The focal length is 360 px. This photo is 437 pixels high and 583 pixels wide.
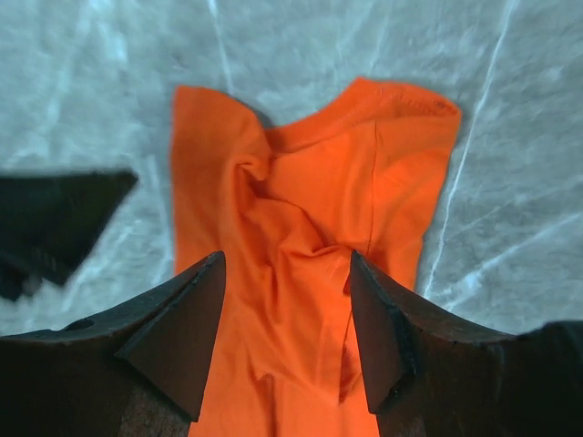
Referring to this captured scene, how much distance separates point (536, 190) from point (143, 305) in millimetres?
245

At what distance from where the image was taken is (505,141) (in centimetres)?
23.4

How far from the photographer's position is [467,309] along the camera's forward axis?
0.856 ft

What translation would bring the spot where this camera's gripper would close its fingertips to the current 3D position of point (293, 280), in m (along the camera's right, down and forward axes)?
(0.001, 0.033, 0.137)

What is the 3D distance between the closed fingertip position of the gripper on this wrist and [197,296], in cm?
4.8

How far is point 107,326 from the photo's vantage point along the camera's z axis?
7.4cm

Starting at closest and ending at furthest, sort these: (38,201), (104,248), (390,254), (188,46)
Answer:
(38,201) → (390,254) → (188,46) → (104,248)

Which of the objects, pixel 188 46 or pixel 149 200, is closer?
pixel 188 46

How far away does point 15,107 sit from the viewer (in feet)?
1.242

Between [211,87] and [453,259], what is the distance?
9.21 inches

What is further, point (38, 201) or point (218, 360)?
point (218, 360)

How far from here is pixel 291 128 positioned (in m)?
0.277

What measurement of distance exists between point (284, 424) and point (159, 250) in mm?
202

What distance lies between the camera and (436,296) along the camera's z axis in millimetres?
267

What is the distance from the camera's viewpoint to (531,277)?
9.56 inches

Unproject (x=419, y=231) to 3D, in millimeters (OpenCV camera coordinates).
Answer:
(85, 11, 252)

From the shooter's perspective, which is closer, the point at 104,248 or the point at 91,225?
the point at 91,225

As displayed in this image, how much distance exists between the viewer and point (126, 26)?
1.032 ft

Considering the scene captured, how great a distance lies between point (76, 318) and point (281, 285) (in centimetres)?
27.7

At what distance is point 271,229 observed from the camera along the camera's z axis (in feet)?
0.934

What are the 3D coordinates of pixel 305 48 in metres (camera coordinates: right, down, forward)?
(0.005, -0.125, 0.266)

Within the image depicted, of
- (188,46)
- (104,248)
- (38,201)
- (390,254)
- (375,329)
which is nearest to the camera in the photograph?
(375,329)

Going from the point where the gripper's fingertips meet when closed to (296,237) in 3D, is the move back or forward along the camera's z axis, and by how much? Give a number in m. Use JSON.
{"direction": "forward", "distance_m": 0.129}

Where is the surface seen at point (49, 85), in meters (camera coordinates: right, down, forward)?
(-0.252, -0.133, 0.357)

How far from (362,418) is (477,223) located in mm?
188

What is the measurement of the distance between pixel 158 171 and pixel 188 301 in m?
0.260

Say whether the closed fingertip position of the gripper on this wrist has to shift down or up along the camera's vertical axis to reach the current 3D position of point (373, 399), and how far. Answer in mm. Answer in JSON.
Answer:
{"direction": "down", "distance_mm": 33}
